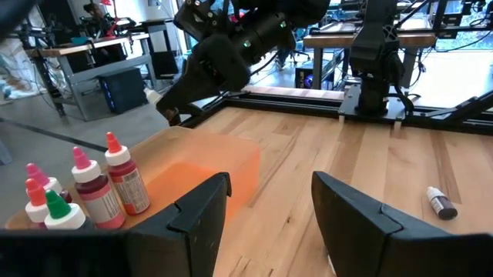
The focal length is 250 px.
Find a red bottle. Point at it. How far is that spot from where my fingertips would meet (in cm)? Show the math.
Where the fingertips would meet: at (271, 184), depth ≈ 11.0 cm
Red bottle: at (124, 172), depth ≈ 31.2 cm
Forward = object depth − fingertip depth = 31.2 − 11.0 = 20.2 cm
Right of the fingertips ≈ -16.6 cm
Down from the fingertips ≈ 2.1 cm
Total distance = √(forward² + right² + down²) = √(20.2² + (-16.6)² + 2.1²) = 26.2 cm
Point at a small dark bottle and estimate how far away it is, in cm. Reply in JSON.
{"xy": [445, 211], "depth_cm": 28.4}
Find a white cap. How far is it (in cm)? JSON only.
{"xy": [85, 175], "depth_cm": 27.7}
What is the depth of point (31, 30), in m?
2.856
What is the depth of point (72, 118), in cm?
312.9
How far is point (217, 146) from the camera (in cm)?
40.1
